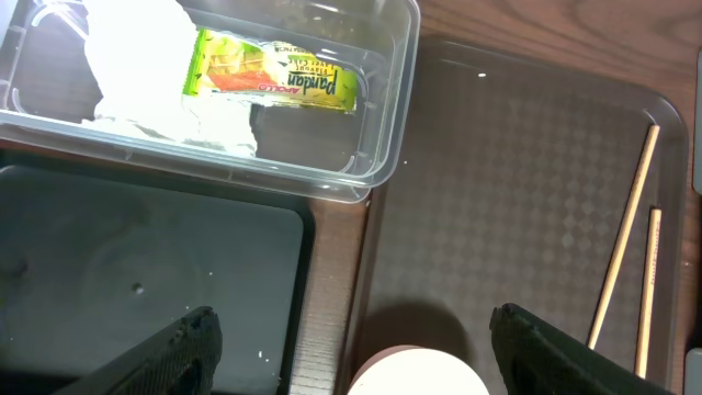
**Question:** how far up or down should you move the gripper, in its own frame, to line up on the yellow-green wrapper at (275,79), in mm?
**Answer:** Up: 31 mm.

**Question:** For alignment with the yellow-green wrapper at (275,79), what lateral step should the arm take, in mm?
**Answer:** Left: 65 mm.

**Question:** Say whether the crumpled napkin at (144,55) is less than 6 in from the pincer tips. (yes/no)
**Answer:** No.

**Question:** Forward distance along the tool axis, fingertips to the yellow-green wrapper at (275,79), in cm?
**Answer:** Roughly 23.9 cm.

